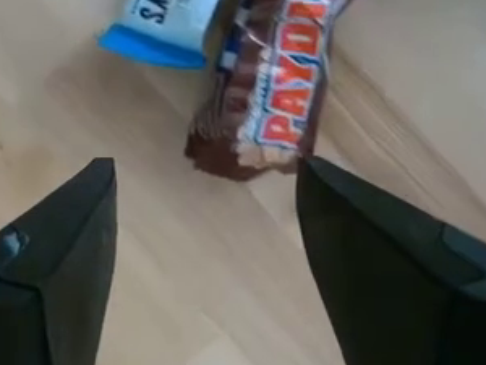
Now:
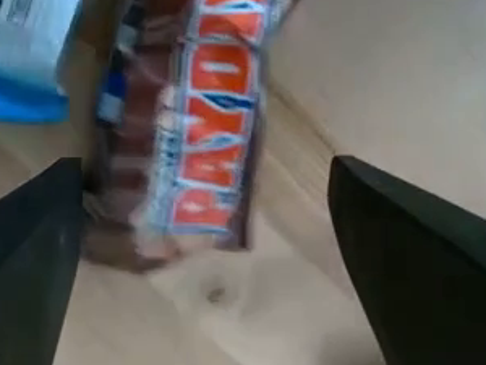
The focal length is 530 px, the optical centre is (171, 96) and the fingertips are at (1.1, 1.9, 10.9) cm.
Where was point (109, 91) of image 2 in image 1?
[227, 50]
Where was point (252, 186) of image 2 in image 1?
[319, 115]
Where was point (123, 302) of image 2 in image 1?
[229, 205]
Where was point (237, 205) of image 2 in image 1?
[305, 131]
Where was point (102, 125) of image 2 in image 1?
[222, 71]
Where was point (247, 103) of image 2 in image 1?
[315, 61]
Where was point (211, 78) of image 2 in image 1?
[293, 44]
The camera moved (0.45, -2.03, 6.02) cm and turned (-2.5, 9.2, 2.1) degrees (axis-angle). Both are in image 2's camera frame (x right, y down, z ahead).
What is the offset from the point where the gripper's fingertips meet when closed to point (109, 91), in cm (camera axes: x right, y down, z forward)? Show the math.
In image 1: (227, 50)
Lens distortion: small
With the camera's turn undone = (227, 50) rotated by (2.5, -9.2, -2.1) degrees = (140, 26)
Disparity in y = 26 - 91 = -65 px
Pixels from centre = 26 - 96 = -70 px
Depth = (focal length * move down - pixels from centre * move ahead) / disparity = (530 * (-2.03) - (-70) * 6.02) / (-65) = (-1075.9 - (-421.4)) / (-65) = -654.5 / (-65) = 10.1 cm
Right of the camera = (x - centre x) * depth / focal length = (109 - 171) * 10.1 / 530 = -1.2 cm
Down from the camera = (y - centre y) * depth / focal length = (91 - 96) * 10.1 / 530 = -0.1 cm
From the fingertips = (right, down, depth) - fingertips = (-1.2, -0.1, 10.1) - (1.1, 1.9, 10.9) = (-2.3, -2.0, -0.8) cm
Between the fingers? no
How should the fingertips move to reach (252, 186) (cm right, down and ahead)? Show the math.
In image 1: (319, 115)
Lens distortion: small
With the camera's turn undone = (319, 115) rotated by (2.5, -9.2, -2.1) degrees = (231, 88)
Disparity in y = 88 - 186 = -98 px
Pixels from centre = 88 - 96 = -8 px
Depth = (focal length * move down - pixels from centre * move ahead) / disparity = (530 * (-2.03) - (-8) * 6.02) / (-98) = (-1075.9 - (-48.16)) / (-98) = -1027.74 / (-98) = 10.5 cm
Right of the camera = (x - centre x) * depth / focal length = (252 - 171) * 10.5 / 530 = 1.6 cm
Down from the camera = (y - centre y) * depth / focal length = (186 - 96) * 10.5 / 530 = 1.8 cm
From the fingertips = (right, down, depth) - fingertips = (1.6, 1.8, 10.5) - (1.1, 1.9, 10.9) = (0.5, -0.1, -0.4) cm
Between the fingers? yes
